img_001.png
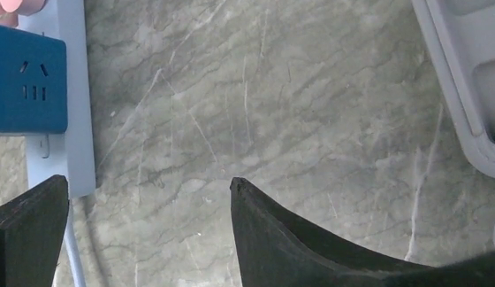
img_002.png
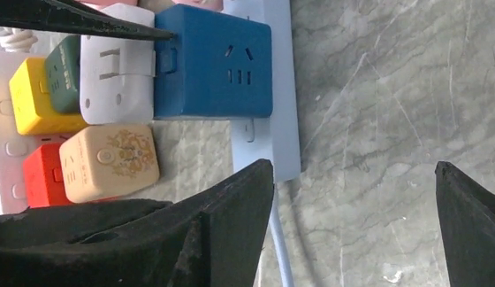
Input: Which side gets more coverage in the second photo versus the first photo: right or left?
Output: left
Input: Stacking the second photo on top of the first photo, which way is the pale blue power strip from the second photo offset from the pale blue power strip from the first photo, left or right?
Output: right
